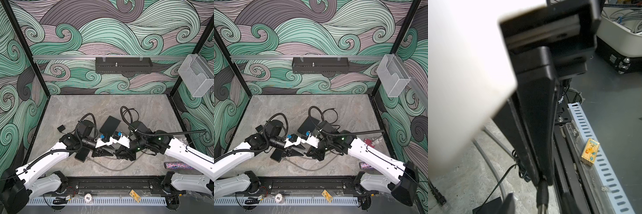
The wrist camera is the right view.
what in-plane offset gets the end effector aligned with the plug at pixel (x=542, y=204) in the wrist cam view

right: 4 millimeters / down: 2 millimeters

